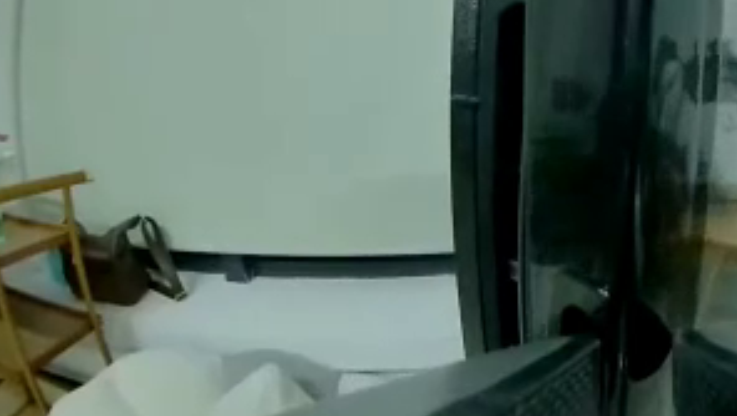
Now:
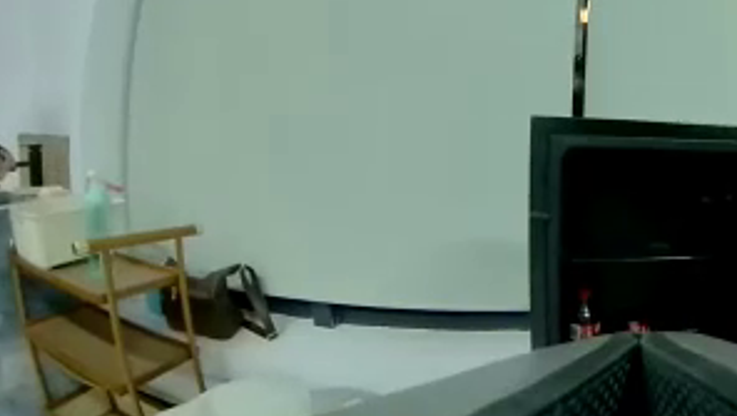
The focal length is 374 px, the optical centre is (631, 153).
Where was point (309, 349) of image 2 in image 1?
[221, 309]
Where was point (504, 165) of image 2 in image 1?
[430, 86]
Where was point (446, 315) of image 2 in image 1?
[370, 262]
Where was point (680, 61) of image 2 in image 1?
out of view
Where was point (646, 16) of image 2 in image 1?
out of view
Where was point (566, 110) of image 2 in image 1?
hidden
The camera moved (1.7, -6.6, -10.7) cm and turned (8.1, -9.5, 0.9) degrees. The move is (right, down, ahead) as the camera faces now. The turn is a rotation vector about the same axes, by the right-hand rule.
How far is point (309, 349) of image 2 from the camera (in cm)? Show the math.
Match in image 1: (221, 309)
Lens distortion: too large to triangulate
Depth ≈ 84.4 cm
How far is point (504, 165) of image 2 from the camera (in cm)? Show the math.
Match in image 1: (430, 86)
Lens distortion: too large to triangulate
Depth ≈ 104.1 cm
